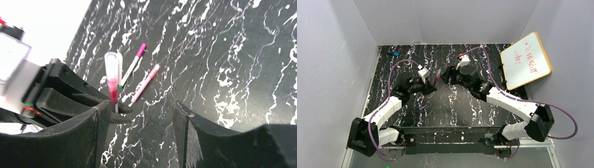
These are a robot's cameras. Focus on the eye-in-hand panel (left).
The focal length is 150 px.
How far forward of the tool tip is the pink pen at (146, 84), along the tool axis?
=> 0.178 m
